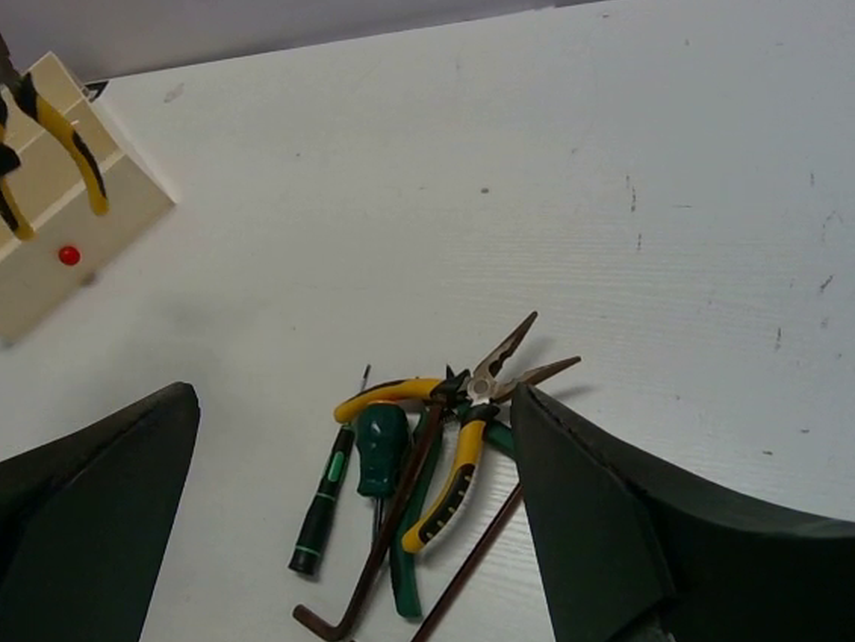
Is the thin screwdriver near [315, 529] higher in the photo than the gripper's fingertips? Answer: No
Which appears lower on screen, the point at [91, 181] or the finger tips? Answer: The finger tips
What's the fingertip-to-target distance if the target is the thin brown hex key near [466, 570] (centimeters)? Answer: Approx. 22.7 cm
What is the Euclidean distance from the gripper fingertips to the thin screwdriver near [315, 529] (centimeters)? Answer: Approx. 24.7 cm
